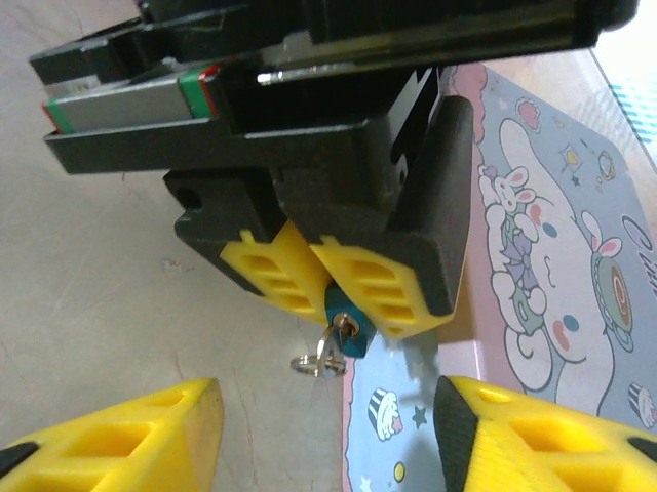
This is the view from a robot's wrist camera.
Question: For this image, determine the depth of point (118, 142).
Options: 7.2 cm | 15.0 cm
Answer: 7.2 cm

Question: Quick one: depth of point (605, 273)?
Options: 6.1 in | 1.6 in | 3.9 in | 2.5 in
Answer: 6.1 in

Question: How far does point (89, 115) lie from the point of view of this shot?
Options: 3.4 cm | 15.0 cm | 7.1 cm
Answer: 7.1 cm

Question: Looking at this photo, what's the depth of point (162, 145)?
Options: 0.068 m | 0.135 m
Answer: 0.068 m

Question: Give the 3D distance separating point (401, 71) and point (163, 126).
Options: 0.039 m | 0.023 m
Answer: 0.039 m

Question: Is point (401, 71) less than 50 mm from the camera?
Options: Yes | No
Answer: No

